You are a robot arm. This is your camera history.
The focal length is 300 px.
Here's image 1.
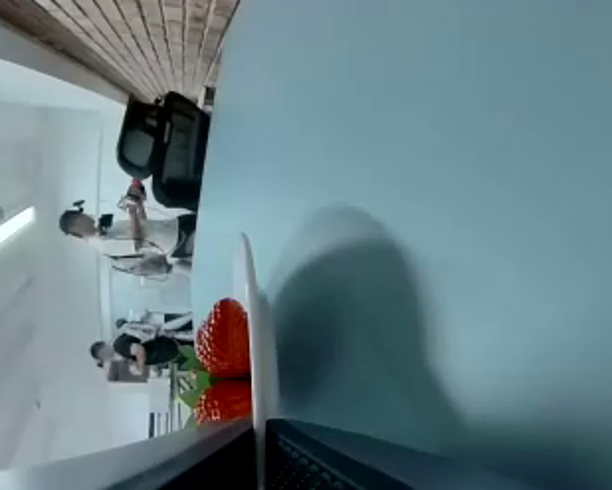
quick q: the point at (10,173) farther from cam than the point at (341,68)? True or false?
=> True.
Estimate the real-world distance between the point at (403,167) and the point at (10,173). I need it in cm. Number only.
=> 462.3
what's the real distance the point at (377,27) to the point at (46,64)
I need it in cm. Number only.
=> 136.1
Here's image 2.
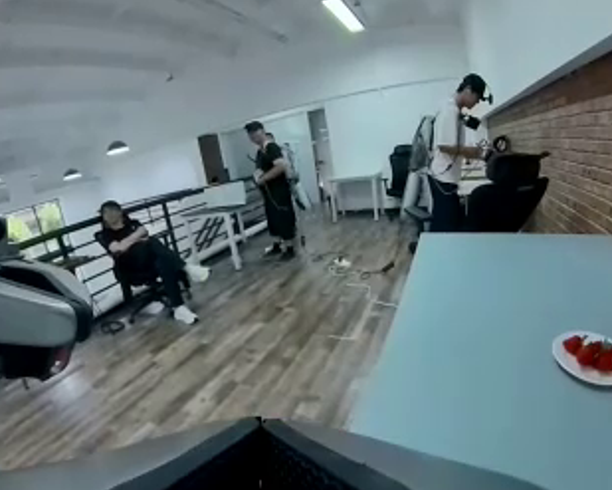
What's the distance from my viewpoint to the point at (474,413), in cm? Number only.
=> 37.3
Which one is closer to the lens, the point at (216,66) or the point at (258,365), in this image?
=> point at (258,365)
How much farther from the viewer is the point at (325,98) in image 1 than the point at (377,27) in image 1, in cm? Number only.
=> 4.3
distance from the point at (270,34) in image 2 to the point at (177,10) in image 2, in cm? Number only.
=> 160.2
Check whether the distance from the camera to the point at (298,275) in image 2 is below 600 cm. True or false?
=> True.
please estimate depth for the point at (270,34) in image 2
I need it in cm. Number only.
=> 429.8
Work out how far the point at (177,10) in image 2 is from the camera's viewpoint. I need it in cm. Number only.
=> 314.4
